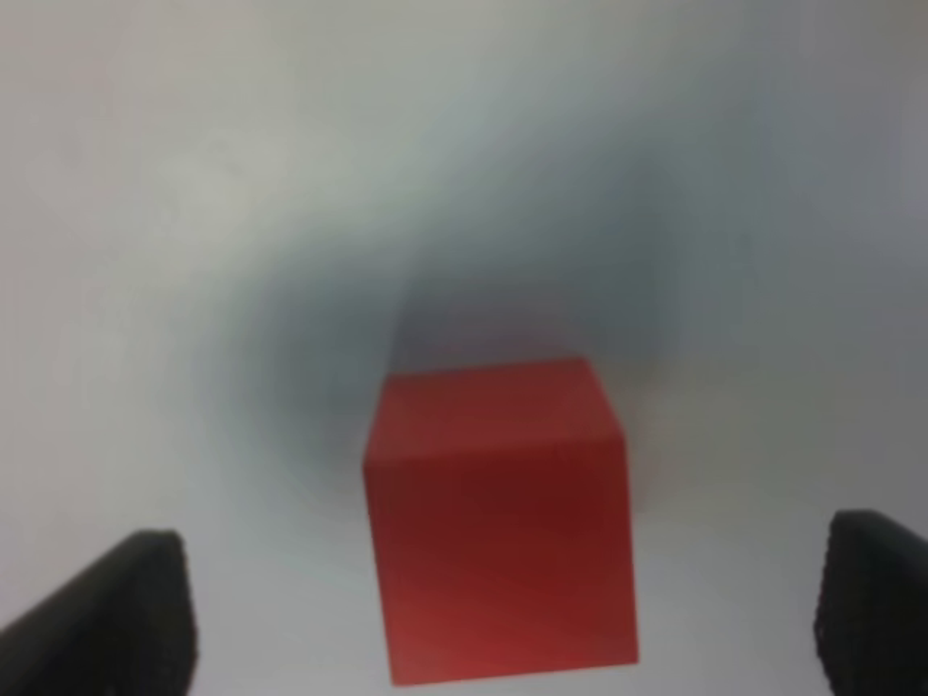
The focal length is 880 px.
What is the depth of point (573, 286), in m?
0.164
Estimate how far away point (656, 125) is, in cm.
15.7
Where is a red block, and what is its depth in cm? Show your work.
Position in the image: (498, 477)
Opposite edges: (373, 533), (628, 508)
Apparent span = sqrt((628 - 373)^2 + (533 - 508)^2) = 256 px
Actual span: about 3.8 cm
Depth = focal length * actual span / apparent span = 880 * 3.8 / 256 = 13.1 cm
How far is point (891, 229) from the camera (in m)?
0.162
